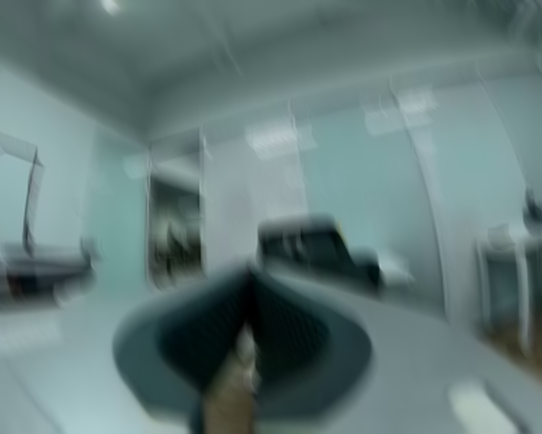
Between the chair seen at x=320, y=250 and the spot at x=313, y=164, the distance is 137 centimeters.
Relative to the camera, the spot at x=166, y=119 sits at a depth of 259 centimeters.
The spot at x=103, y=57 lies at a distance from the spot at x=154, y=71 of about 75 centimeters.
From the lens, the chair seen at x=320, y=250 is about 78 centimeters away.
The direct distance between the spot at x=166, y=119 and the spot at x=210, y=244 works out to 189 centimeters.
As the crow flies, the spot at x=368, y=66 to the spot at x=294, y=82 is 83 centimeters.
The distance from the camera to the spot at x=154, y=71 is 224 centimeters.
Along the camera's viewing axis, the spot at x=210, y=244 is 230 centimeters out.
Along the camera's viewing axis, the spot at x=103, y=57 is 180 centimeters out.
